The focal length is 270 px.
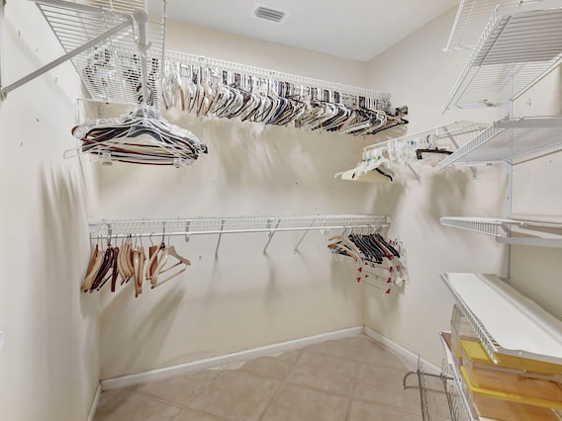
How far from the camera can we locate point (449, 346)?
1.49 metres

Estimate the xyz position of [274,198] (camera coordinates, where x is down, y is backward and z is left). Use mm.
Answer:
(-112, -2433, 61)

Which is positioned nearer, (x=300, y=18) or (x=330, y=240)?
(x=300, y=18)

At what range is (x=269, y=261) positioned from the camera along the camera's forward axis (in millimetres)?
2444

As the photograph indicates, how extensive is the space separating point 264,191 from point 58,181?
58.7 inches

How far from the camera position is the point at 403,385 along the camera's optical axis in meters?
2.02

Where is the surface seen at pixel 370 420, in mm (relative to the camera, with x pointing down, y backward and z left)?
(1318, -1705, -559)

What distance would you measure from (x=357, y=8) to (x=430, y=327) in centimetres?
249

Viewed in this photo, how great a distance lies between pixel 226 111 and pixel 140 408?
2094 millimetres

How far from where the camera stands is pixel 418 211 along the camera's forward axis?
89.8 inches

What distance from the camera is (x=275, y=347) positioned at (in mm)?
2433

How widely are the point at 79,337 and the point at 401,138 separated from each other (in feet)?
7.98

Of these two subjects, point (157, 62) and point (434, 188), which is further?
point (434, 188)

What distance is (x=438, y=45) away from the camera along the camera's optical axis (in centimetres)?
210

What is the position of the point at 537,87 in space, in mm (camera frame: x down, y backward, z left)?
(-623, -1389, -1297)

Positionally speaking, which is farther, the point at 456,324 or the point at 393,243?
the point at 393,243

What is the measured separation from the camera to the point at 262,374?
84.2 inches

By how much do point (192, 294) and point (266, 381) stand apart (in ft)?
2.89

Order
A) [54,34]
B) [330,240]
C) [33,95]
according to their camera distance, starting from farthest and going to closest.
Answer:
[330,240] → [54,34] → [33,95]

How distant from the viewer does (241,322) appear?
7.67ft

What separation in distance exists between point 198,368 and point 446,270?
2.08 metres

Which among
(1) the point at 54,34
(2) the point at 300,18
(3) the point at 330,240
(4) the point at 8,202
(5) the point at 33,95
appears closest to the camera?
(4) the point at 8,202

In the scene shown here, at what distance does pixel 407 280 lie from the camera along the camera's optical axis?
7.67ft
